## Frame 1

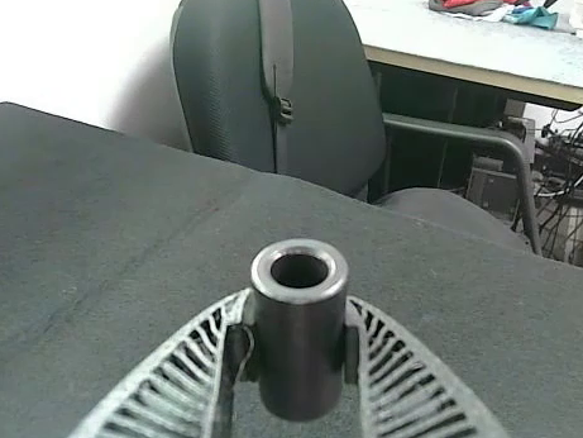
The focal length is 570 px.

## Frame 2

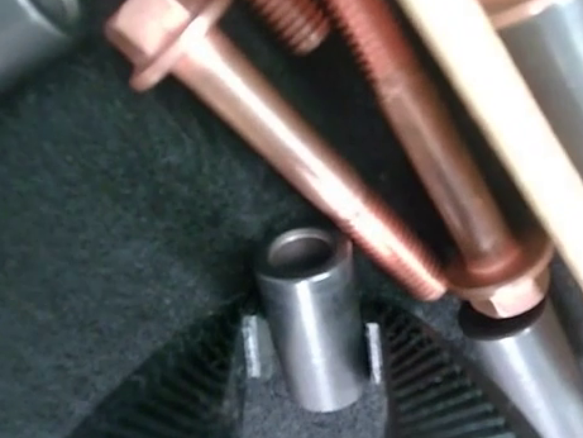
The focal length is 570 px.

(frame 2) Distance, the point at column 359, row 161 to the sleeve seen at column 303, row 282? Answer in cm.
3.0 centimetres
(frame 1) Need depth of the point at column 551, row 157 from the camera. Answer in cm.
198.5 centimetres
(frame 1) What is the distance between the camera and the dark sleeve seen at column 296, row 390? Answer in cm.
12.4 centimetres
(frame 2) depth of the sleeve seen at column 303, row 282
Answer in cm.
10.8 centimetres
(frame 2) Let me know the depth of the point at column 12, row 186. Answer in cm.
11.6 centimetres
